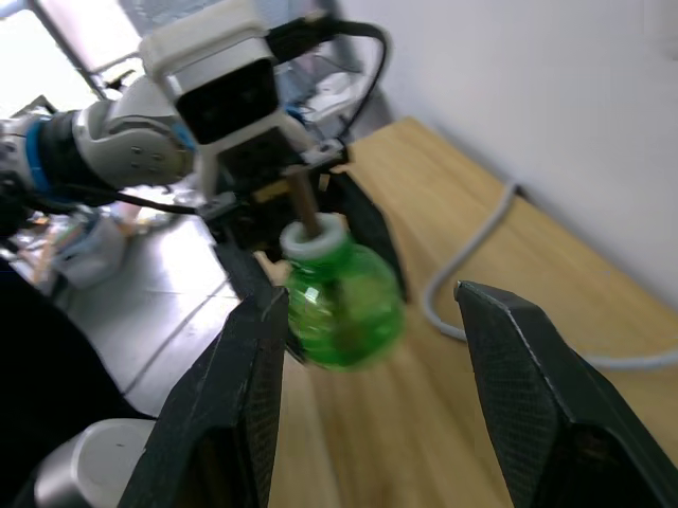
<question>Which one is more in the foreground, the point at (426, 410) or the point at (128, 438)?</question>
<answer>the point at (426, 410)</answer>
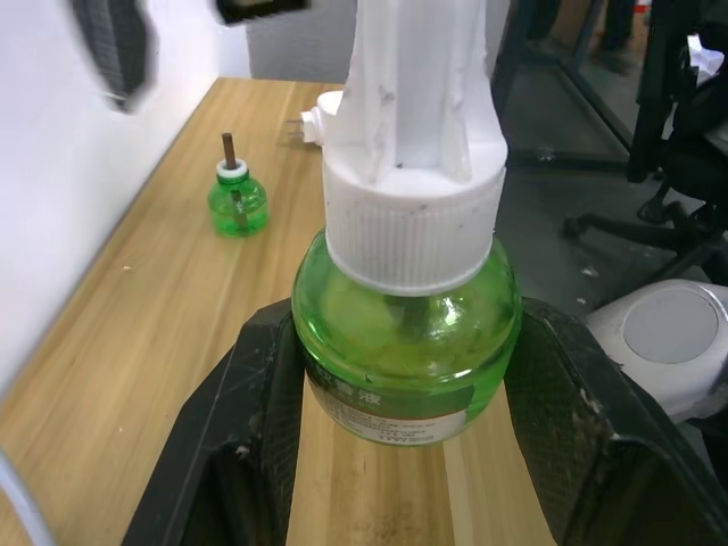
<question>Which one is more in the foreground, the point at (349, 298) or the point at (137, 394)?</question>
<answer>the point at (349, 298)</answer>
